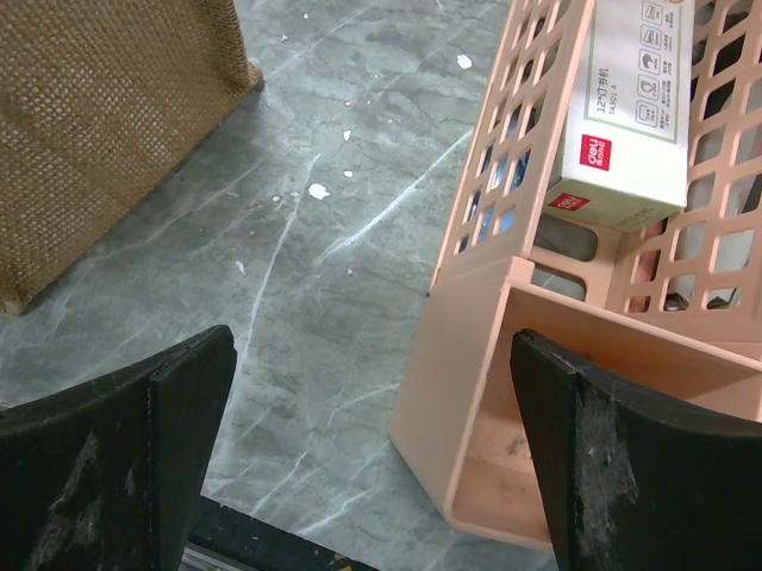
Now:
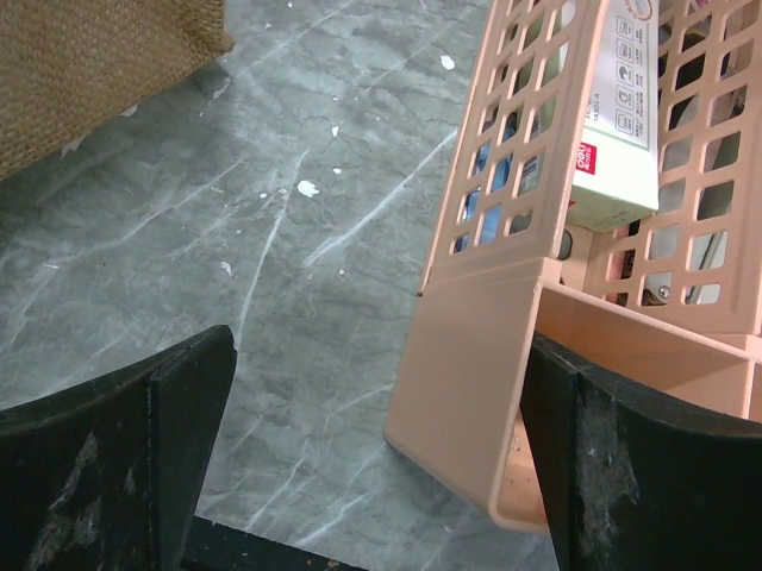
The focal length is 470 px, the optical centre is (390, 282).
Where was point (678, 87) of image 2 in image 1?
[715, 72]
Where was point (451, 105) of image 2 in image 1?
[467, 104]
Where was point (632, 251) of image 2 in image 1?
[659, 252]
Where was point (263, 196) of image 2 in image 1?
[276, 199]
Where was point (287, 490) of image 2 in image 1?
[291, 480]
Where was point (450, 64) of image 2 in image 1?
[467, 63]
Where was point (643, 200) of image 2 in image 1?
[667, 196]
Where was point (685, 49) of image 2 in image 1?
[725, 30]
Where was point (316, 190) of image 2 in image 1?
[326, 193]
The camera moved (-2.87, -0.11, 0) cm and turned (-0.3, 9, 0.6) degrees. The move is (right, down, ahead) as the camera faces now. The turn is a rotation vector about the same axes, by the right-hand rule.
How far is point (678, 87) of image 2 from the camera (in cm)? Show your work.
In image 1: (715, 72)
Lens distortion: small
Without the rotation = (715, 72) rotated by (0.3, -9, -0.6) degrees = (614, 85)
Disparity in x = 614 − 678 = -64 px
Pixels from centre = 614 − 390 = 224 px
Depth = (focal length × move right − pixels from centre × move ahead) ÷ disparity = (470 × (-2.87) − 224 × 0) ÷ (-64) = (-1348.9 − 0) ÷ (-64) = -1348.9 ÷ (-64) = 21.1 cm
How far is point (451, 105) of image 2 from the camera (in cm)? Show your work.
In image 1: (467, 104)
Lens distortion: small
Without the rotation = (467, 104) rotated by (0.3, -9, -0.6) degrees = (391, 103)
Disparity in x = 391 − 451 = -60 px
Pixels from centre = 391 − 390 = 1 px
Depth = (focal length × move right − pixels from centre × move ahead) ÷ disparity = (470 × (-2.87) − 1 × 0) ÷ (-60) = (-1348.9 − 0) ÷ (-60) = -1348.9 ÷ (-60) = 22.5 cm
